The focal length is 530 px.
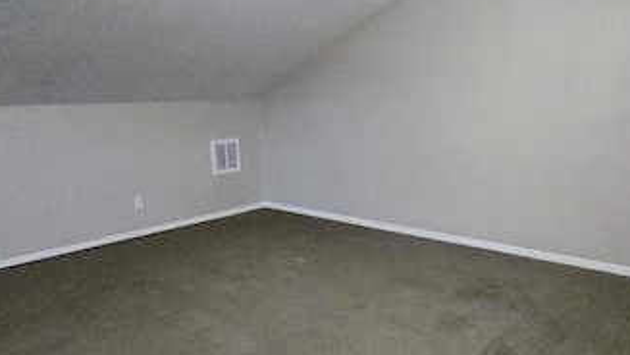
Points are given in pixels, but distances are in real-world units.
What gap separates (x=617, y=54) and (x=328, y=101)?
8.03ft

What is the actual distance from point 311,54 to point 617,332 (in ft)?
11.2

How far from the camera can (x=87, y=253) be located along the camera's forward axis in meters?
4.27

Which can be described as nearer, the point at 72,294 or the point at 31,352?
the point at 31,352

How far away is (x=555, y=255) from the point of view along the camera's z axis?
3.87m

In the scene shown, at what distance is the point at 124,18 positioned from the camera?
3.10 m

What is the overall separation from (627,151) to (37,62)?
12.3 ft

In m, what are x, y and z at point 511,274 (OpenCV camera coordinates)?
(1.39, 0.69, 3.62)

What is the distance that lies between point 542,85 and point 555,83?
0.31 feet

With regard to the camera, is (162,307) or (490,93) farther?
(490,93)

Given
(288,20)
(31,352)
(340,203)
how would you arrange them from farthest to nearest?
(340,203)
(288,20)
(31,352)

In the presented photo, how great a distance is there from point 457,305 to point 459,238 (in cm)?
133

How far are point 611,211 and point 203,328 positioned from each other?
2.84m

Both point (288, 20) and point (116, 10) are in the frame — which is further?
point (288, 20)

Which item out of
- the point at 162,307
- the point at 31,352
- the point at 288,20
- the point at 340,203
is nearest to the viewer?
the point at 31,352

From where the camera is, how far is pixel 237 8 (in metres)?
3.45

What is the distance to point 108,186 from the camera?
4519 mm

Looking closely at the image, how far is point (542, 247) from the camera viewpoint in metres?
3.94

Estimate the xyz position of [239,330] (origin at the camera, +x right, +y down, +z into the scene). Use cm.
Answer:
(-41, 84, 286)

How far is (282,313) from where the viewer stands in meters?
3.08

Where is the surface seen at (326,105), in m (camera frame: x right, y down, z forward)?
(0.12, -0.66, 5.10)

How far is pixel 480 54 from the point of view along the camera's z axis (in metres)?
4.09

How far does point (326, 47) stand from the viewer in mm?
4941
